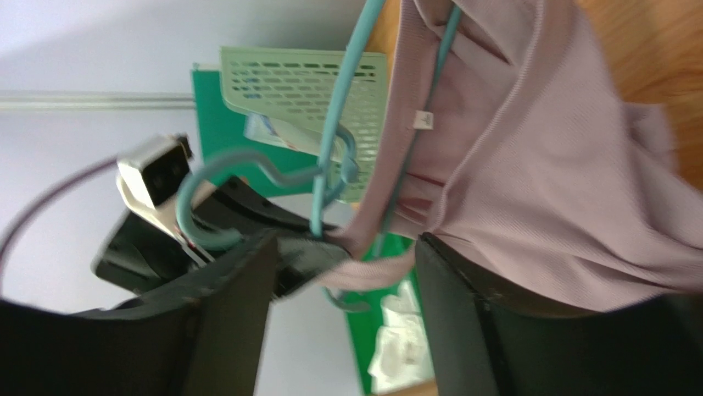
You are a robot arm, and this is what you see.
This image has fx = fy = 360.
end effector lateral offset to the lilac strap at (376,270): 23 mm right
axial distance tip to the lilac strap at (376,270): 44 mm
